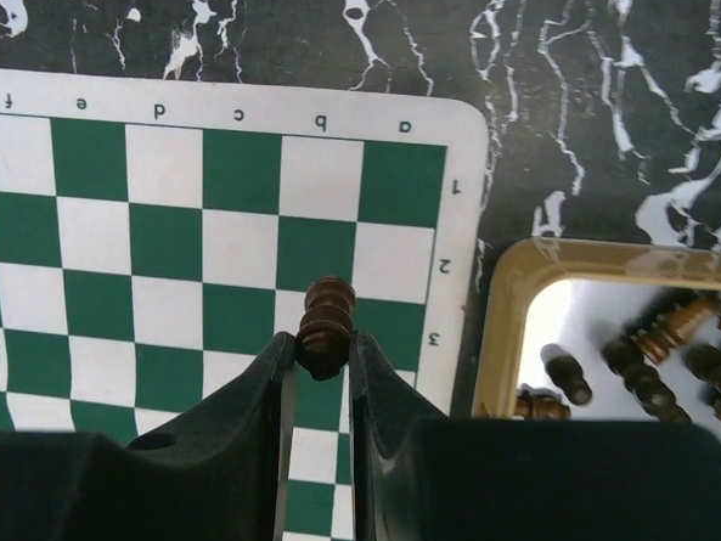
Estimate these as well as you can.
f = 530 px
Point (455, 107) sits 23.0 cm from the camera.
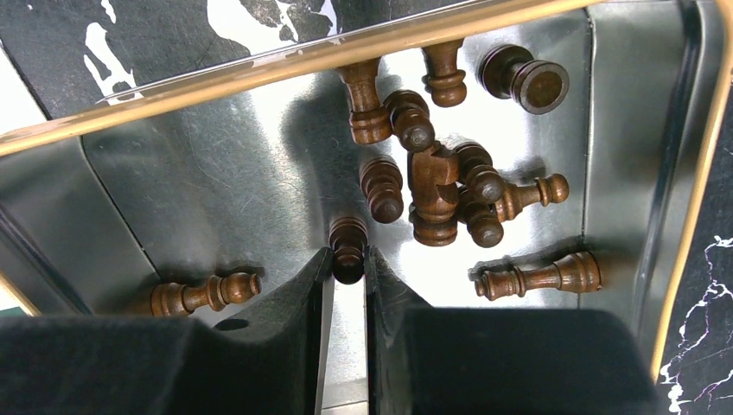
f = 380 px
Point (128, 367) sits 3.1 cm from the camera.
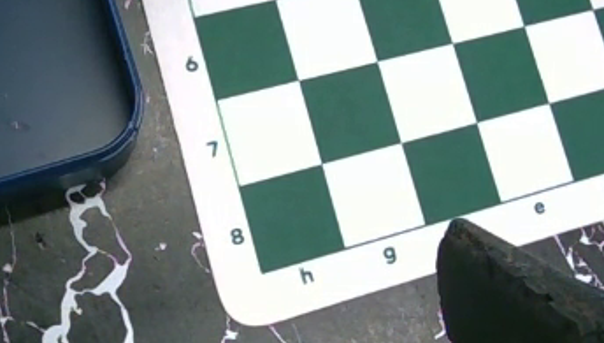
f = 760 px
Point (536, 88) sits 35.4 cm from the camera.
